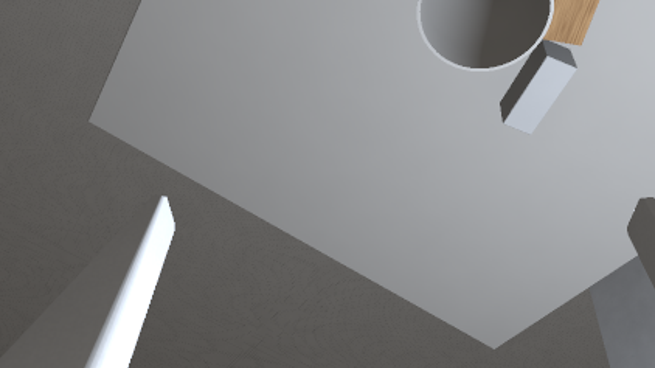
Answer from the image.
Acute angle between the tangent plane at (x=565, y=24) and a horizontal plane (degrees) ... 0
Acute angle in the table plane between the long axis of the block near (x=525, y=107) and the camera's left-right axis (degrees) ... 71
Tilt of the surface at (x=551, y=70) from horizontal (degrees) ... 1
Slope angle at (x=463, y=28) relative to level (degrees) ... 84
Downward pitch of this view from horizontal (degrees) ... 50
